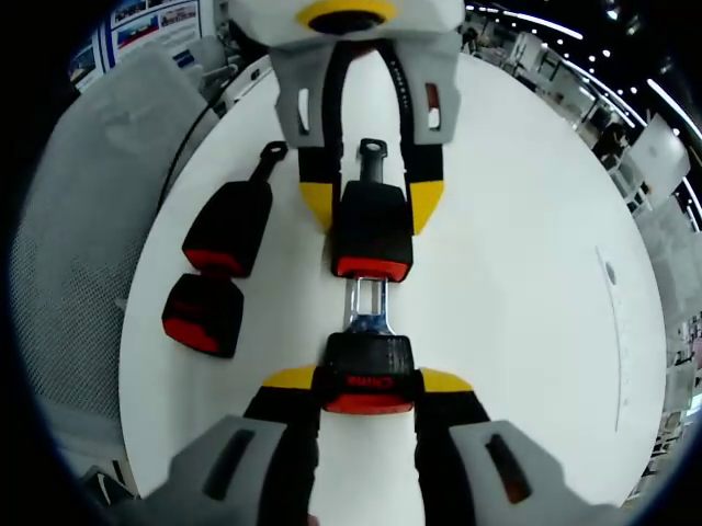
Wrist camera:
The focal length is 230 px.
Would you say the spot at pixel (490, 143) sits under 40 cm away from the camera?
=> yep
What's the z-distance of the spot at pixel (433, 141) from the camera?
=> 10.7 cm
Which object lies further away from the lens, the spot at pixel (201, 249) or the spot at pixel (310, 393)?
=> the spot at pixel (201, 249)
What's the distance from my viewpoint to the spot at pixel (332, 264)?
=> 14.7 cm
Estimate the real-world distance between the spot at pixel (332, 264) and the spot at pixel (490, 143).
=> 31.1 cm
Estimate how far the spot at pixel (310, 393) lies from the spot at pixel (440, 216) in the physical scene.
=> 17.2 cm
